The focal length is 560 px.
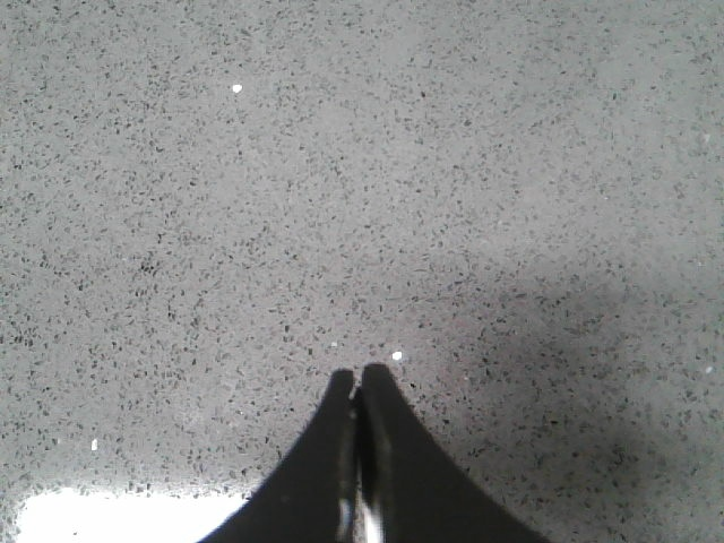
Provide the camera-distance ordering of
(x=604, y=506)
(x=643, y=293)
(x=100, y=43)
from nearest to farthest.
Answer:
1. (x=604, y=506)
2. (x=643, y=293)
3. (x=100, y=43)

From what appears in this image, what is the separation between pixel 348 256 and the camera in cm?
26.0

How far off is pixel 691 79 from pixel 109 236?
0.969 ft

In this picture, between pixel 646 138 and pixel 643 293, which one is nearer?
pixel 643 293

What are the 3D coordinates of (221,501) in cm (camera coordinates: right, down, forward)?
(-5.7, 10.1, 23.2)

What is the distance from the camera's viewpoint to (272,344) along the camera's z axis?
0.818ft

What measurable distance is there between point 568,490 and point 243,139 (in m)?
0.22

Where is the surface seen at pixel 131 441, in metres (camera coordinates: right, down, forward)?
(-0.097, 0.078, 0.240)

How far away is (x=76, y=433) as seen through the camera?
0.24m

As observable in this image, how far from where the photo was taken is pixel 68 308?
10.14 inches

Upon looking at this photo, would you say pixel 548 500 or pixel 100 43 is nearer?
pixel 548 500

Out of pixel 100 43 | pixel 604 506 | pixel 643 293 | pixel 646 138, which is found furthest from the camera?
pixel 100 43

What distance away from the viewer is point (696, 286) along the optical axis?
250 millimetres

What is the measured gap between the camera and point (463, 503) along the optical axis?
69 mm

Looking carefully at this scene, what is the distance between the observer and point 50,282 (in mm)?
261

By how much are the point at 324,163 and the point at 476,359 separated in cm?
11.8

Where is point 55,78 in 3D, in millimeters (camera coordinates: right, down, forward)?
(-158, -94, 293)

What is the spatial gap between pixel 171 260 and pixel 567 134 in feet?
0.66

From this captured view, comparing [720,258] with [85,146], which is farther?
[85,146]

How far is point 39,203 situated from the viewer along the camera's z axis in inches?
10.76

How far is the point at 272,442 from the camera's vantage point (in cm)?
23.8

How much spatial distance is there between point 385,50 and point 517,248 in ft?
0.41

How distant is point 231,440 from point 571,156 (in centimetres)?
20.4
